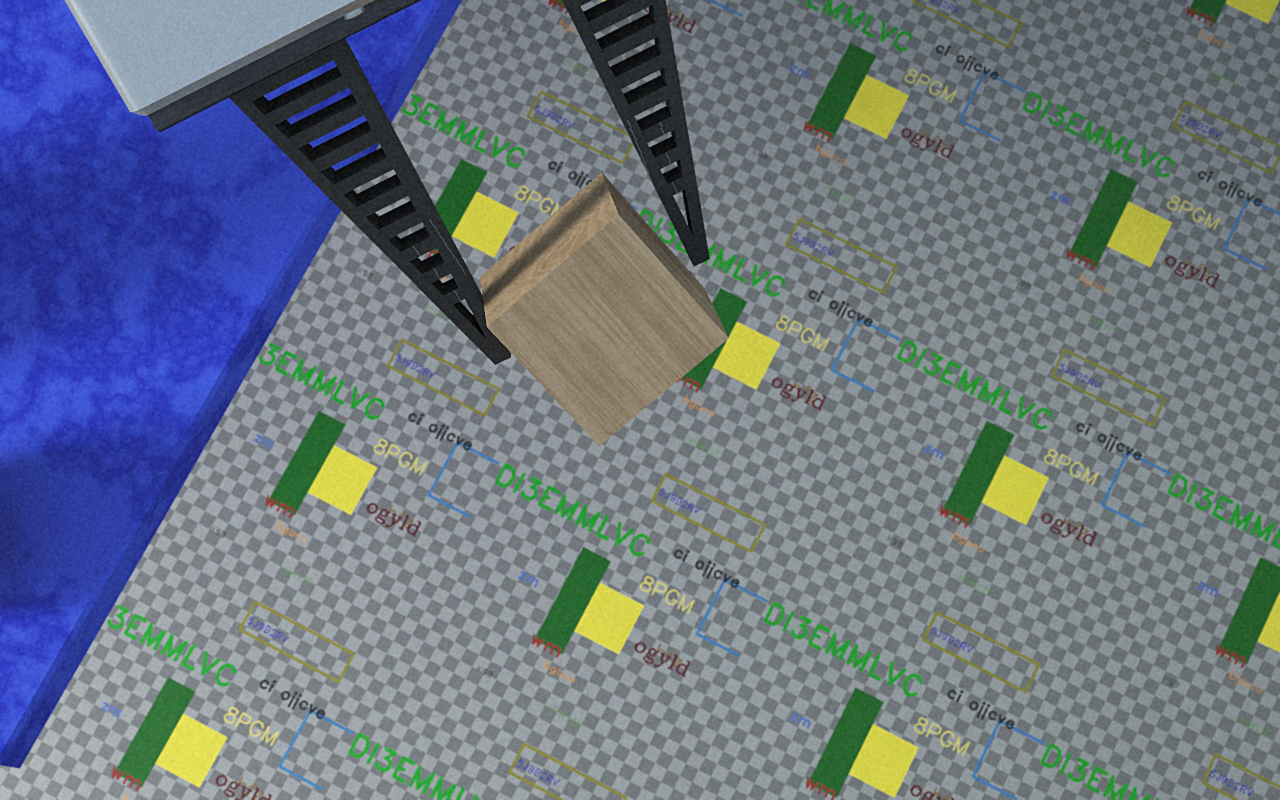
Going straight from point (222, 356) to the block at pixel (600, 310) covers forty-one centimetres.
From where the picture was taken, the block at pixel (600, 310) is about forty-seven centimetres away.
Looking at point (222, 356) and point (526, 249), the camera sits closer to point (526, 249).
